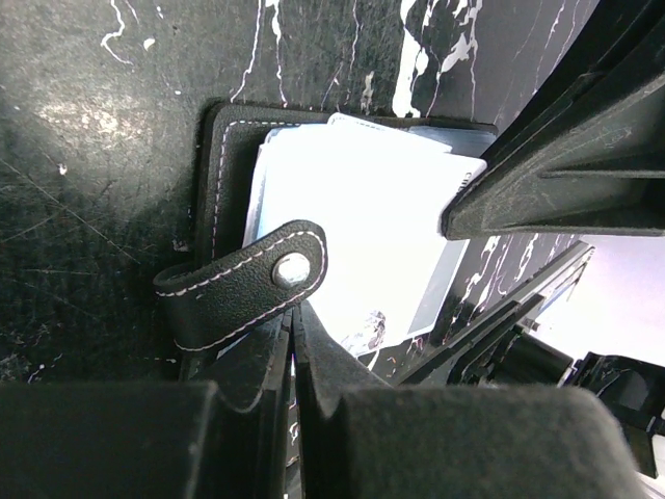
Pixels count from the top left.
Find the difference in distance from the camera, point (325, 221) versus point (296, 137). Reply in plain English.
My estimate is 24 millimetres.
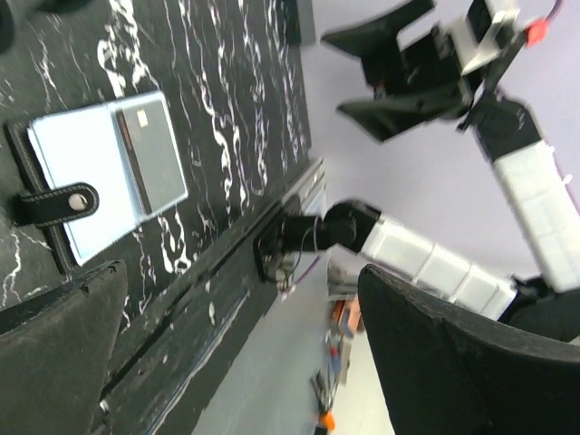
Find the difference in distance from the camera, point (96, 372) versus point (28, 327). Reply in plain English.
My estimate is 36 millimetres.
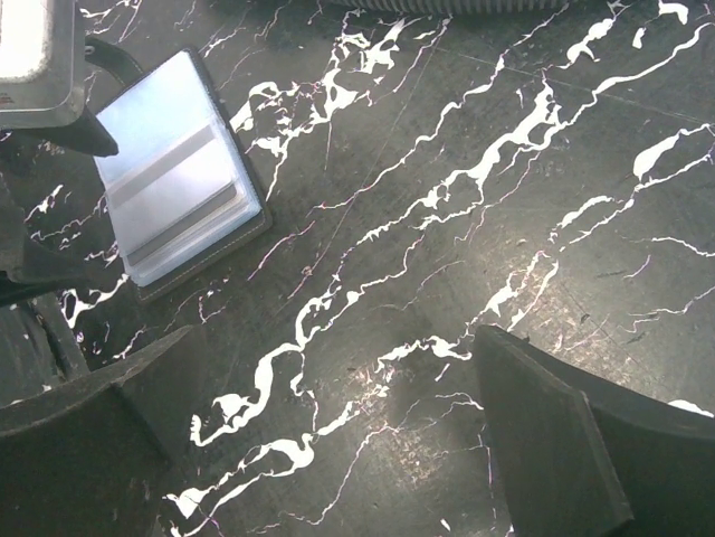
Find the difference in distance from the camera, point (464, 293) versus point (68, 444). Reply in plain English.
My estimate is 181 millimetres.
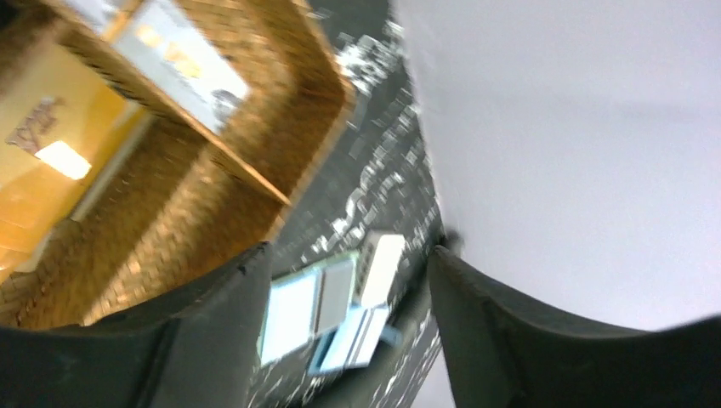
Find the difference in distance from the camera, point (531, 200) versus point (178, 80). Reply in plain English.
My estimate is 281 millimetres.
